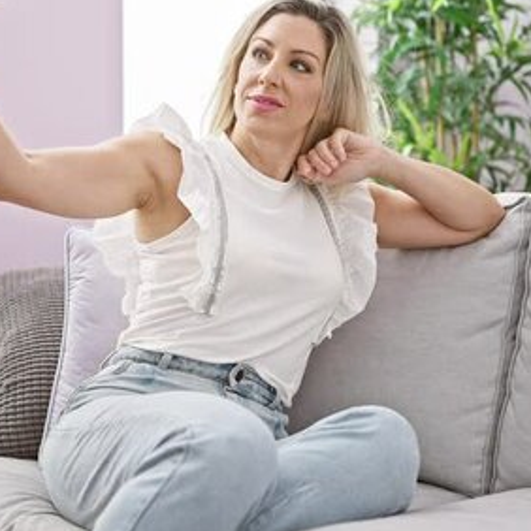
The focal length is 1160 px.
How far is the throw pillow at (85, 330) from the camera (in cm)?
198.1
